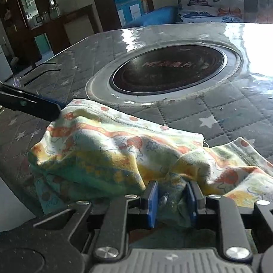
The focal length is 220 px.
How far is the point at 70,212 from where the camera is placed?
0.270 feet

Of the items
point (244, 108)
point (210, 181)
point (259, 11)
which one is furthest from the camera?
point (259, 11)

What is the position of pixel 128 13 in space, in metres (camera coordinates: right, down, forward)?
(-0.197, -2.072, 3.370)

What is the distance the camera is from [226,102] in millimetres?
276

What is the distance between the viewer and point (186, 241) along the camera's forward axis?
5.77 inches

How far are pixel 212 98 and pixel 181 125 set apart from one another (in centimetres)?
6.7

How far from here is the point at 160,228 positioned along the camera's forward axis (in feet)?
0.499

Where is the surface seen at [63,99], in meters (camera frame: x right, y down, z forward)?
(-0.151, -0.074, 0.439)

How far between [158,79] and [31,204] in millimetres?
292

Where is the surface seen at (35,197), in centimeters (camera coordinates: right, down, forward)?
(-12.6, 7.3, 24.6)

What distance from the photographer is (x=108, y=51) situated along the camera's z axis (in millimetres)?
627

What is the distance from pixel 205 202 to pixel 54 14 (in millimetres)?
3518

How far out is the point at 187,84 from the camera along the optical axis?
0.345 meters

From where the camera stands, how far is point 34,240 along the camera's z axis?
0.060m

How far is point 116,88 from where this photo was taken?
16.08 inches

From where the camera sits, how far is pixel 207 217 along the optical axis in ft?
0.281

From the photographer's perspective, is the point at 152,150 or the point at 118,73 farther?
the point at 118,73

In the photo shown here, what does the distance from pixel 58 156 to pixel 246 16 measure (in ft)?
6.466

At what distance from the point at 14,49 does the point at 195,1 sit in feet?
14.319

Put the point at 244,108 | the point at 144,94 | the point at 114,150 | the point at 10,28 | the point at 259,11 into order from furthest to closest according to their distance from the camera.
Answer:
the point at 10,28
the point at 259,11
the point at 144,94
the point at 244,108
the point at 114,150

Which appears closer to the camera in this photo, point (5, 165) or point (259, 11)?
point (5, 165)

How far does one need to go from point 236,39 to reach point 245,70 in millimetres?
189

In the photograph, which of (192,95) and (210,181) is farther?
(192,95)
